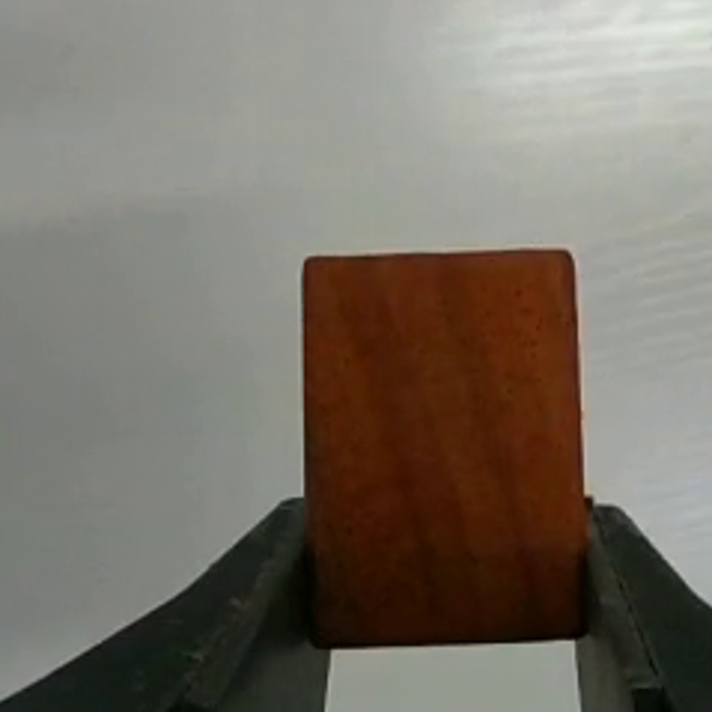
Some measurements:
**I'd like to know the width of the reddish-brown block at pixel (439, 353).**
I'd estimate 3.0 centimeters.

